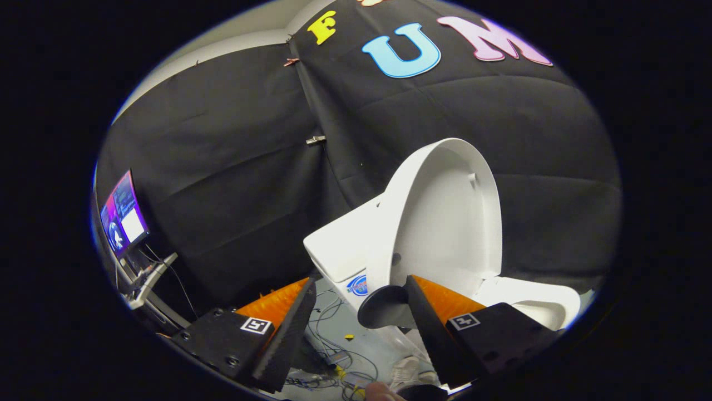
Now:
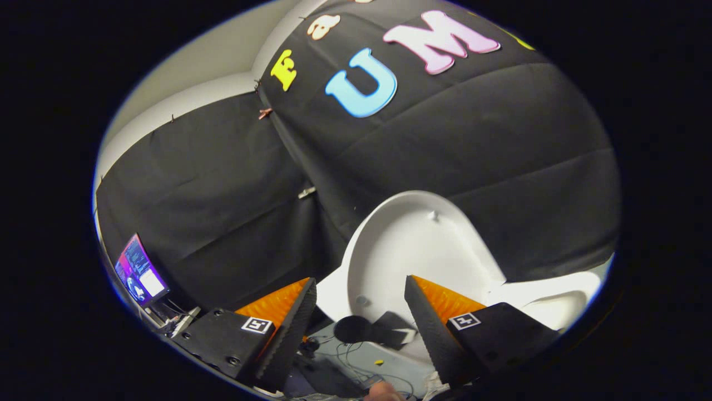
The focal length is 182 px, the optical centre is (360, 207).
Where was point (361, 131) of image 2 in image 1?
[390, 90]
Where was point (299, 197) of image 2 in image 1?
[307, 143]
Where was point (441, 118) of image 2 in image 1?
[477, 98]
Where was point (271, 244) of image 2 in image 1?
[266, 187]
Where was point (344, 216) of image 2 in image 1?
[349, 171]
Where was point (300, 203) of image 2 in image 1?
[306, 149]
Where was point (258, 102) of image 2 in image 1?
[287, 52]
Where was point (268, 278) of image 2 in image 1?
[256, 222]
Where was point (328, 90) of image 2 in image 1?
[365, 49]
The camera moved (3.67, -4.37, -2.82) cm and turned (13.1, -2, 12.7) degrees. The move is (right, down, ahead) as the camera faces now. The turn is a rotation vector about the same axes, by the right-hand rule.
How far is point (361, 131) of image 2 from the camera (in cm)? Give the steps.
Same point in image 1: (390, 90)
Lens distortion: too large to triangulate
Estimated depth ≈ 76.8 cm
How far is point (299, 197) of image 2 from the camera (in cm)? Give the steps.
Same point in image 1: (307, 143)
Lens distortion: too large to triangulate
Estimated depth ≈ 101.5 cm
